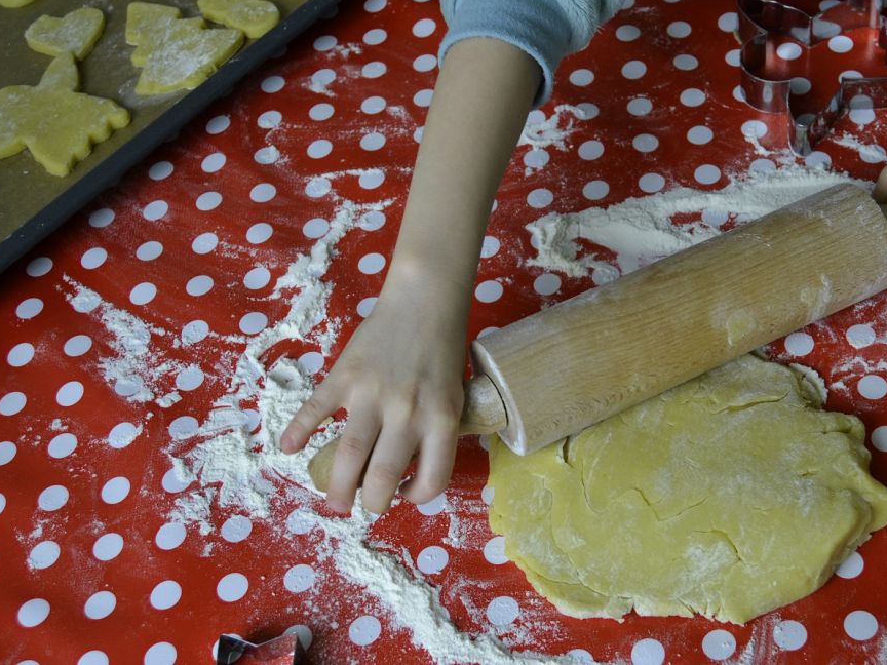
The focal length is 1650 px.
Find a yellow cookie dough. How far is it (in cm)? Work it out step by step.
Location: (693, 500)
Edge pixels: (499, 532), (866, 471)
Span in the image = √((866 − 499)² + (532 − 471)²) = 372 px
Actual span ≈ 17.3 cm
Distance from the camera = focal length × actual span ÷ span in the image = 1650 × 17.3 ÷ 372 = 76.7 cm
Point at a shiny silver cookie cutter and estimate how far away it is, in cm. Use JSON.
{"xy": [810, 34], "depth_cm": 93.9}
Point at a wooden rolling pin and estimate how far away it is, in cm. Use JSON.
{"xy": [673, 318], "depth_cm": 77.9}
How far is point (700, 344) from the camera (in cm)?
78.1
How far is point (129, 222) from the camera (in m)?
0.930
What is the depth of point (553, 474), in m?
0.782
